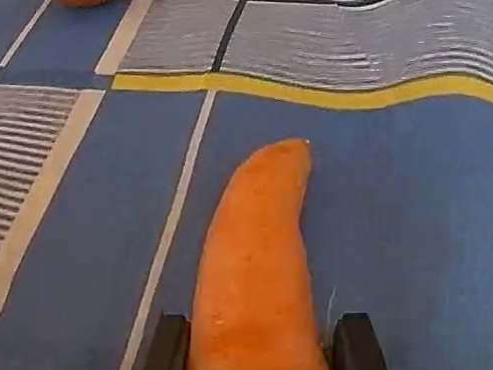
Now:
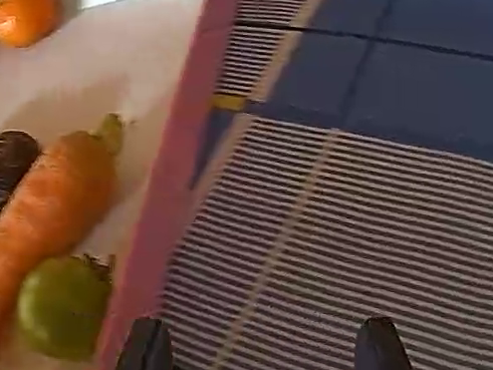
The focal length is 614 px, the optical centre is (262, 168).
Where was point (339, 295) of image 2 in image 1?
out of view
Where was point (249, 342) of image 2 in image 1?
out of view
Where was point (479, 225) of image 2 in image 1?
out of view
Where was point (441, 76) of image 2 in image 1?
out of view
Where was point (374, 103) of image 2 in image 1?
out of view
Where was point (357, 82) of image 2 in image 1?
out of view
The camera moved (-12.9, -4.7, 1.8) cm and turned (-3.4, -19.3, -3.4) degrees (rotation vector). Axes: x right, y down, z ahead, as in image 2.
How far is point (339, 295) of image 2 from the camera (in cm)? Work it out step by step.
Match in image 1: out of view, so can't triangulate
Depth ~ 18.5 cm
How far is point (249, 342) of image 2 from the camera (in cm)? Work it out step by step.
Match in image 1: out of view, so can't triangulate
Depth ~ 18.1 cm
